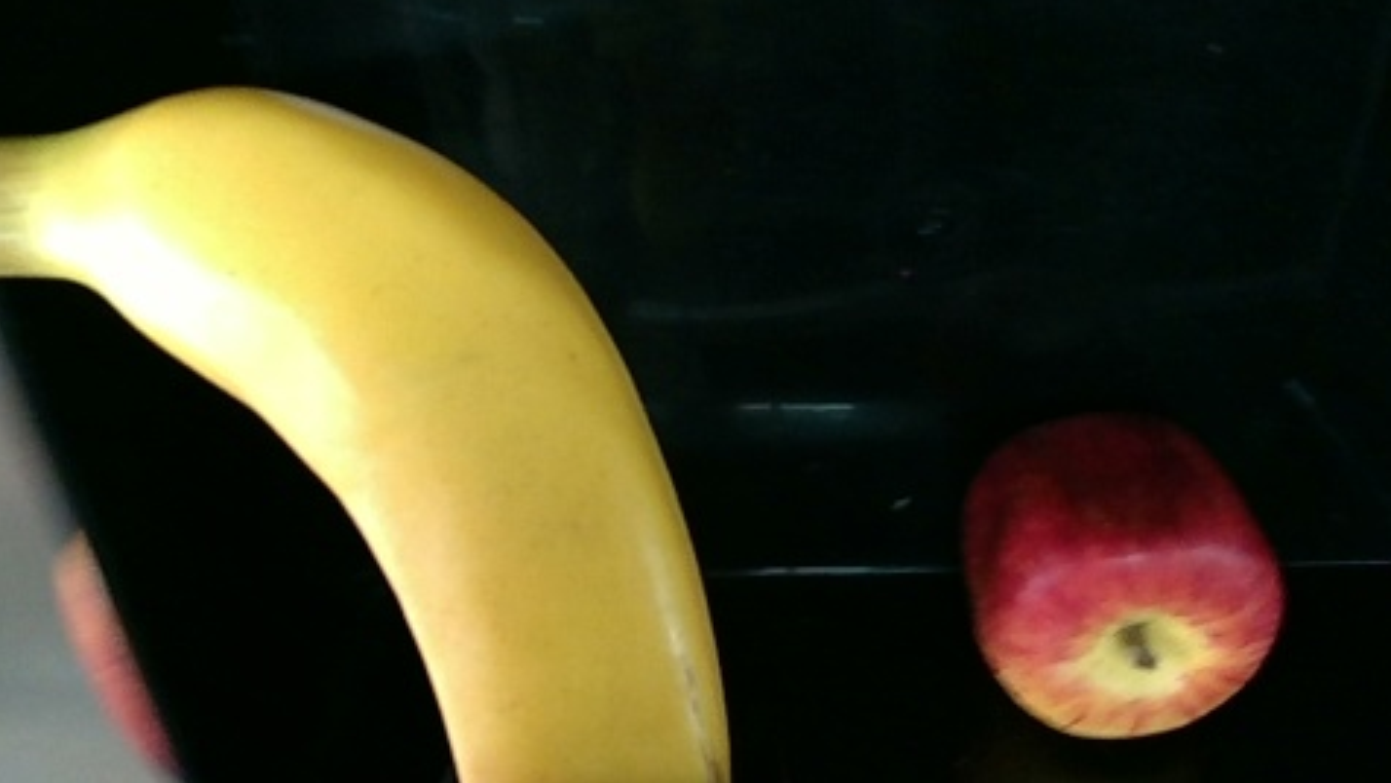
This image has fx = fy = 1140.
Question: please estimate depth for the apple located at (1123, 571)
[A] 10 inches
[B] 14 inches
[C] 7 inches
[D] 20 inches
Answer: [A]

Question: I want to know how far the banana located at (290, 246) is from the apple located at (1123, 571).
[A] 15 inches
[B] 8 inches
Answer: [B]

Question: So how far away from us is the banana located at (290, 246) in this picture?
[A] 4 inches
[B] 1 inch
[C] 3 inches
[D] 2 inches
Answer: [A]

